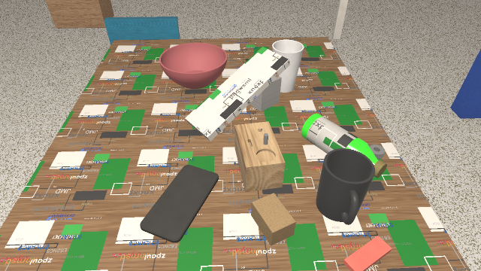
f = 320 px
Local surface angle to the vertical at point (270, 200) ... 90 deg
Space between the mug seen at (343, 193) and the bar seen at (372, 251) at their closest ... 4 cm
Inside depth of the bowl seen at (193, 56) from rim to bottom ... 6 cm
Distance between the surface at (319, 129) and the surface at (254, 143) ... 14 cm
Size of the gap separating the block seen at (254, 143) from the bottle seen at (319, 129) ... 7 cm
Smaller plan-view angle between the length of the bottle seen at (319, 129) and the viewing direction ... 39 deg
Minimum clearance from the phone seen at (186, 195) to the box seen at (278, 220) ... 8 cm
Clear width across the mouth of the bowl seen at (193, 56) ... 16 cm
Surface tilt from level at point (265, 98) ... 90 deg
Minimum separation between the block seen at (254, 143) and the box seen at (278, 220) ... 4 cm
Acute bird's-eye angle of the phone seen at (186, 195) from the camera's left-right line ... 67 deg
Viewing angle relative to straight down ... 50 deg
